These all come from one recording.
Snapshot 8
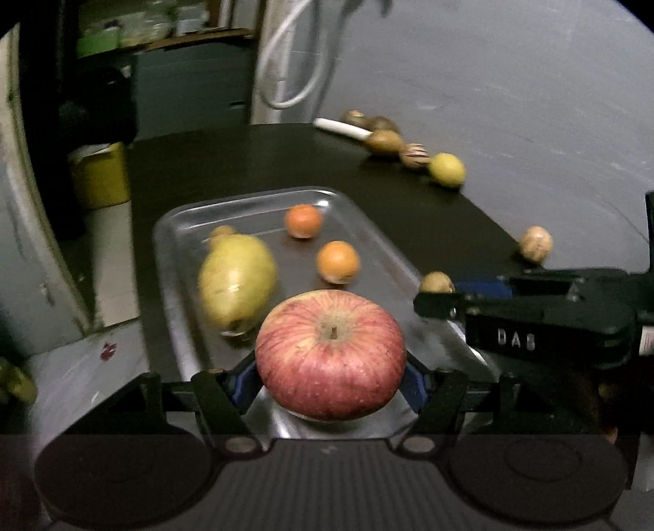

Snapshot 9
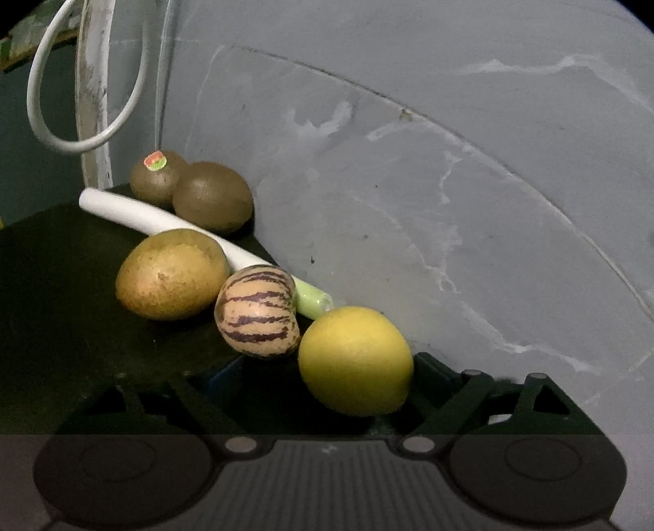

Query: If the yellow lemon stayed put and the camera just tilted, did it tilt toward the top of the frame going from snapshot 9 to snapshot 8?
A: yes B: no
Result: B: no
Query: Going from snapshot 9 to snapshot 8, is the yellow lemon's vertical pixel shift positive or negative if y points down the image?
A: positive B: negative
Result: B: negative
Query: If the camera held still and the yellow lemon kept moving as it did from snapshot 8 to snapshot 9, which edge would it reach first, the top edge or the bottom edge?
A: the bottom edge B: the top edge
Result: A: the bottom edge
